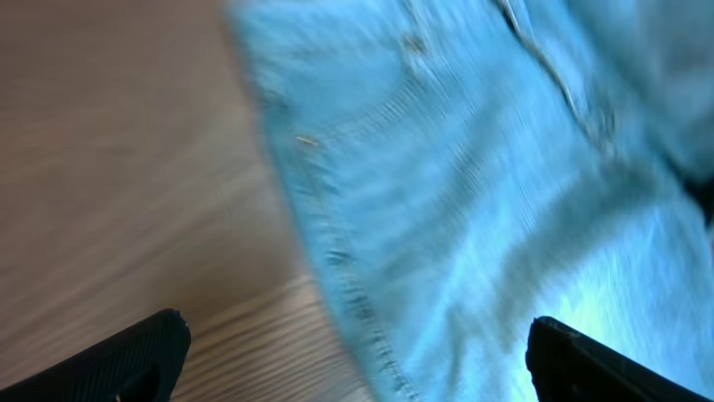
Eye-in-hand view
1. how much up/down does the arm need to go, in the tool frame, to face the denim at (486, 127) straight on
0.5 centimeters up relative to the gripper axis.
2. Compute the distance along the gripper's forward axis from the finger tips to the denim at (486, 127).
18.9 centimeters or so.
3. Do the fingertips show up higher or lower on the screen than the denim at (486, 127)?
The fingertips are lower in the picture.
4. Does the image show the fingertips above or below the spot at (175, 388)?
The fingertips appear above the spot at (175, 388) in the image.
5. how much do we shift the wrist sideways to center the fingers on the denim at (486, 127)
Just about 9.4 centimeters to the right.
